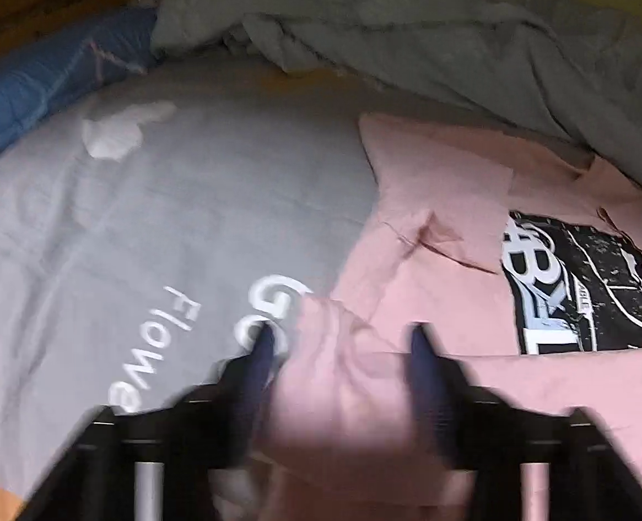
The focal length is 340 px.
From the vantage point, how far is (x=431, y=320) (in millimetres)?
176

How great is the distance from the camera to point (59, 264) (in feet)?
0.585

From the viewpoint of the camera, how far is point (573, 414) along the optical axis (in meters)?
0.065

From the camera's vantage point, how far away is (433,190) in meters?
0.249

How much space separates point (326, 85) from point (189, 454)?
0.450m

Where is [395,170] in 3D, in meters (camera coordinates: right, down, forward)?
(0.061, -0.073, 0.265)

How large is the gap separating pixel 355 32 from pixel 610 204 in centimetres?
45.5

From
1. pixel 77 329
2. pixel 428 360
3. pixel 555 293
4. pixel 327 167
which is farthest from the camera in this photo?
pixel 327 167

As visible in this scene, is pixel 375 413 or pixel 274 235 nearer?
pixel 375 413

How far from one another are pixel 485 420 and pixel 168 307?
15.9cm

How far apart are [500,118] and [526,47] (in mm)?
136

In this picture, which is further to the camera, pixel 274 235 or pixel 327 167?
pixel 327 167

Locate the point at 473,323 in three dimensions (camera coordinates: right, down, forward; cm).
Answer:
(8.6, 3.6, 17.6)

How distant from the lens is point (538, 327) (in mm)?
175

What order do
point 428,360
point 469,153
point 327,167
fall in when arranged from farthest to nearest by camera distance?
point 469,153 → point 327,167 → point 428,360

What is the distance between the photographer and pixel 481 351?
165 millimetres

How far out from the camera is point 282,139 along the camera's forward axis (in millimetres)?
299

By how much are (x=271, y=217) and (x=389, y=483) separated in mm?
175

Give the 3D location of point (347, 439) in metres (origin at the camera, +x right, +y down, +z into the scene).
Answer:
(0.009, 0.067, 0.113)

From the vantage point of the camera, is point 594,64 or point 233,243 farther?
point 594,64

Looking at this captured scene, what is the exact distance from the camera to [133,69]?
1.430 feet

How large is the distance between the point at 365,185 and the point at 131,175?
19.6cm

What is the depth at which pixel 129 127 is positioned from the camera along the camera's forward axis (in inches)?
12.03
